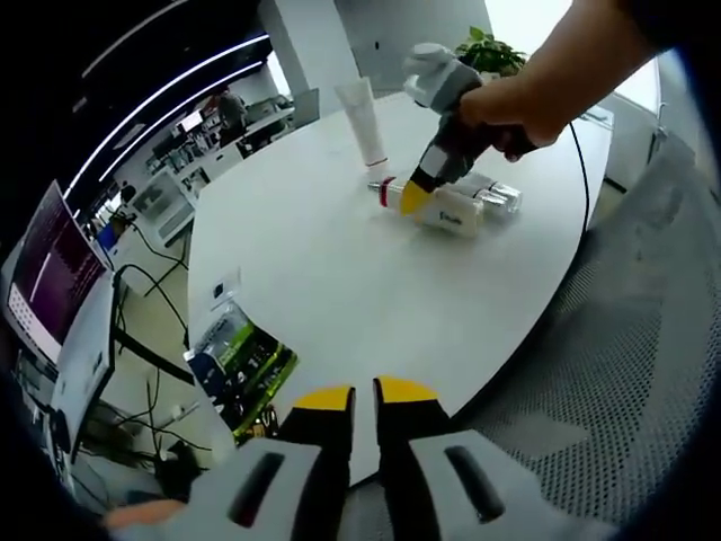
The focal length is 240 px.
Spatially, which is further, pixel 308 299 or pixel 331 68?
pixel 331 68

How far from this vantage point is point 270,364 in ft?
0.74

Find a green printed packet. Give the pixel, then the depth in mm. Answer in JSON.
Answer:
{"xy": [239, 363], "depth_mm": 235}

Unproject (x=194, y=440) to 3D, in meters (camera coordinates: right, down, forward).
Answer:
(-0.946, 0.938, 0.803)

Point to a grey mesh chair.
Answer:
(608, 372)

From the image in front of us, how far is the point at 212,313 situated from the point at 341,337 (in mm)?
221

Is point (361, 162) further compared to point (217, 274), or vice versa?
point (361, 162)

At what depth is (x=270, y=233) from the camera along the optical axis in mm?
394

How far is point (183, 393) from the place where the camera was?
102.6cm

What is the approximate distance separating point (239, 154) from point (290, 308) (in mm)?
2274

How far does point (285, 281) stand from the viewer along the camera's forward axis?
1.001ft

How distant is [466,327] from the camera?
0.20m

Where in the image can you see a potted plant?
(491,50)

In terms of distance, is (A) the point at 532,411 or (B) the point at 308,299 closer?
(A) the point at 532,411

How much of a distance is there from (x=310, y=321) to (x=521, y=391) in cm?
22.2

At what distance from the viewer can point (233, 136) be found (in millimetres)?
1843

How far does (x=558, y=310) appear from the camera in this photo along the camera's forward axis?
0.585 ft

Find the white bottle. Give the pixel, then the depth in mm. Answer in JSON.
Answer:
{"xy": [442, 209], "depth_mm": 258}

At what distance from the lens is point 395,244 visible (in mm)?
295

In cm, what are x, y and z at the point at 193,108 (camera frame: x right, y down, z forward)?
(-347.3, -328.8, 299.6)

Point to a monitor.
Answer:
[45,276]

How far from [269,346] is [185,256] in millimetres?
2671
